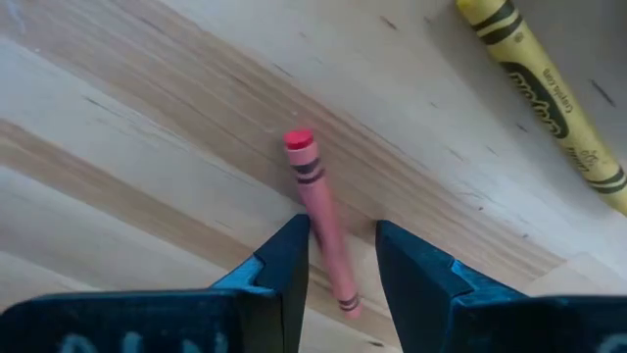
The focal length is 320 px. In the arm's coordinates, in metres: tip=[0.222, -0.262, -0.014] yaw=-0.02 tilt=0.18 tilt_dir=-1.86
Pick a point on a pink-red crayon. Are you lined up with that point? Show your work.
Pink-red crayon: pixel (318, 210)
Where the gripper would land: (350, 231)
Offset right in the image ≈ -0.010 m
Offset up in the image ≈ 0.016 m
Image right, in the arm's axes = (cos(yaw), sin(yaw)) = (cos(-0.02), sin(-0.02)) = (1.000, -0.020)
Image up, in the arm's axes = (-sin(yaw), cos(yaw)) = (0.020, 1.000)
Move = offset right × image right + offset up × image up = -0.010 × (1.000, -0.020) + 0.016 × (0.020, 1.000) = (-0.010, 0.016) m
New position = tip + move = (0.222, -0.262) + (-0.010, 0.016) = (0.212, -0.246) m
Length of the move = √((-0.010)² + 0.016²) = 0.019 m
Lined up (within 0.02 m)? 0.019 < 0.02, so yes
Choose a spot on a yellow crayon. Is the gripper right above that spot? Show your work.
Yellow crayon: pixel (544, 89)
Where the gripper would land: (350, 231)
Offset right in the image ≈ 0.040 m
Offset up in the image ≈ 0.052 m
Image right, in the arm's axes = (cos(yaw), sin(yaw)) = (cos(-0.02), sin(-0.02)) = (1.000, -0.020)
Image up, in the arm's axes = (-sin(yaw), cos(yaw)) = (0.020, 1.000)
Move = offset right × image right + offset up × image up = 0.040 × (1.000, -0.020) + 0.052 × (0.020, 1.000) = (0.041, 0.051) m
New position = tip + move = (0.222, -0.262) + (0.041, 0.051) = (0.263, -0.211) m
Length of the move = √(0.041² + 0.051²) = 0.065 m
Lined up (within 0.02 m)? 0.065 ≥ 0.02, so no
